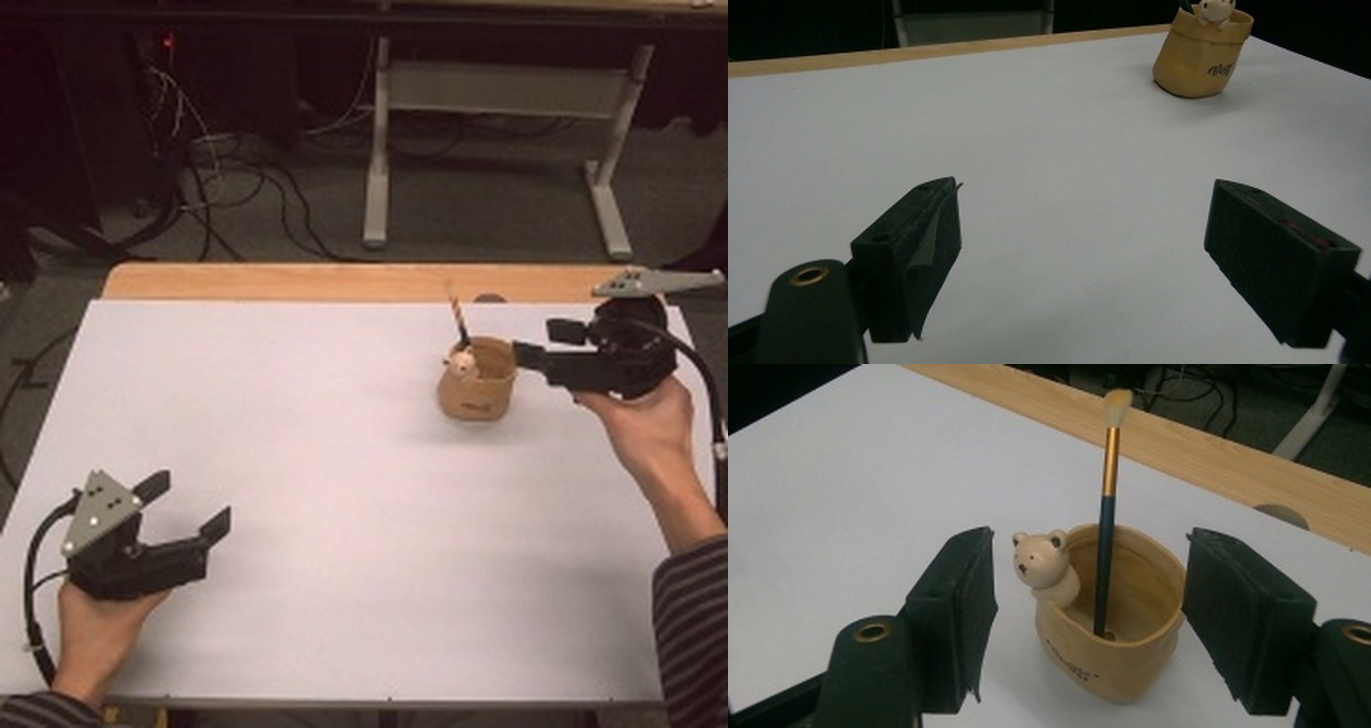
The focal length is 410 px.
How far into the scene is point [1086, 696], counting from the camera? around 244 mm
At what distance from the camera does the holder near [1115, 629] appear? around 262 mm
How much distance separates the camera from point [1032, 676]? around 257 mm
Ranking point [860, 502] and point [1328, 462] by distance from the camera, which comes out farther? point [1328, 462]
What's the camera depth reading for point [1038, 541]? around 191 mm
I'd like the distance from the camera to point [1045, 578]. around 190 mm
Distance of point [1038, 541] relative to the holder near [1115, 629]? around 102 mm
